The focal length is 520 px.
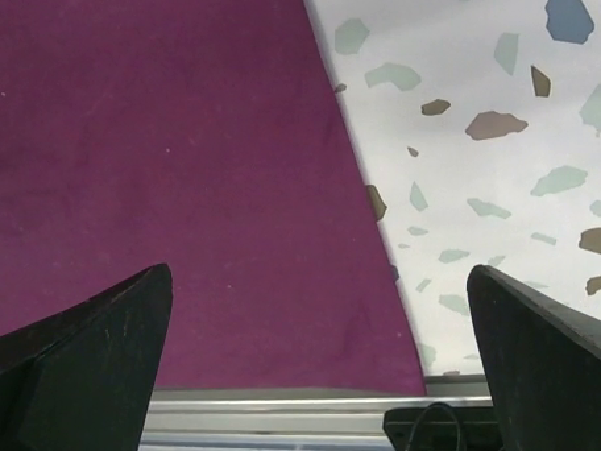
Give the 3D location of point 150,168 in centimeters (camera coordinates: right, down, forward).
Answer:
(-6.8, -2.6, 23.9)

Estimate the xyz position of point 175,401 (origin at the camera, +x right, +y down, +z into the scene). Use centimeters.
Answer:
(-9.4, 13.3, 39.7)

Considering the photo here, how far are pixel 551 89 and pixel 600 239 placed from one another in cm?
7.5

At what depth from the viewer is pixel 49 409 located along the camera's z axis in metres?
0.086

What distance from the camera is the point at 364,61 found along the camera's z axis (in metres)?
0.182

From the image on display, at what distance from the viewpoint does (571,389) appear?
8.7 centimetres

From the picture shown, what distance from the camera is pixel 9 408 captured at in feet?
0.247

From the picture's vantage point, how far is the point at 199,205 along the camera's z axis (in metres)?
0.248

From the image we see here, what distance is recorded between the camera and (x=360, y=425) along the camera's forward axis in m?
0.355

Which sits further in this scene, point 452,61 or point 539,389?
point 452,61

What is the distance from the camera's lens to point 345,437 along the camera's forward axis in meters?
0.369

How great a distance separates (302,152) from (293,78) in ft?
0.108

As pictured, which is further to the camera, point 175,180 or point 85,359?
point 175,180

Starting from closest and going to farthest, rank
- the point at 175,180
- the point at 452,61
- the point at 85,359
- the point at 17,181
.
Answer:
the point at 85,359 → the point at 452,61 → the point at 175,180 → the point at 17,181

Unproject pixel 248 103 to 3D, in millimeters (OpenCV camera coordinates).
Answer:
(-20, -48, 203)

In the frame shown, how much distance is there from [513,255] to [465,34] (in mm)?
104

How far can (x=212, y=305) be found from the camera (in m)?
0.300

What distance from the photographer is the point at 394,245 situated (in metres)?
0.239

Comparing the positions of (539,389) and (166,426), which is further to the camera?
(166,426)

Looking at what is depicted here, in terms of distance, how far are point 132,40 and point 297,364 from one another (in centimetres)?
21.0

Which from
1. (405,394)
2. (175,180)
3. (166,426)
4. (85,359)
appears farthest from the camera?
(166,426)

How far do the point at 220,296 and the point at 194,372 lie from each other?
3.68 inches

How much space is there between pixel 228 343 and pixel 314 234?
0.117 meters
